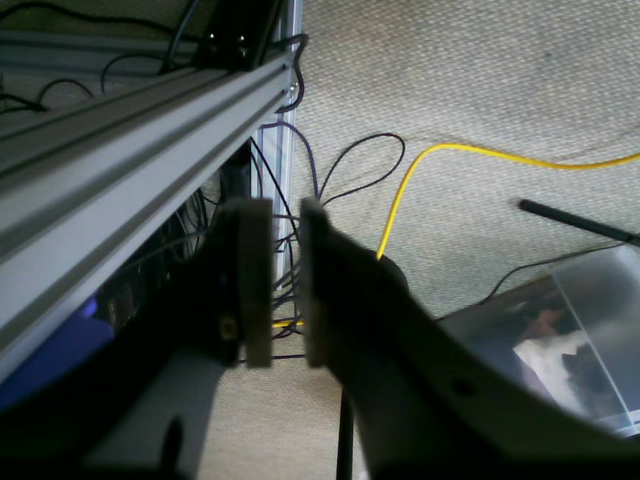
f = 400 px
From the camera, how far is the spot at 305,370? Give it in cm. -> 94.7 centimeters
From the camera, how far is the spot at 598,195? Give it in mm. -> 656 millimeters
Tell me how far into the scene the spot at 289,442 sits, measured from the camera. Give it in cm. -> 109.9 centimeters
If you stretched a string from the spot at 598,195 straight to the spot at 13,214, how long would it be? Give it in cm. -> 75.2 centimeters
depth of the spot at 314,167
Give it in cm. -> 67.5 centimeters
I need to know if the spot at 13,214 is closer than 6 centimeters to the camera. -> No
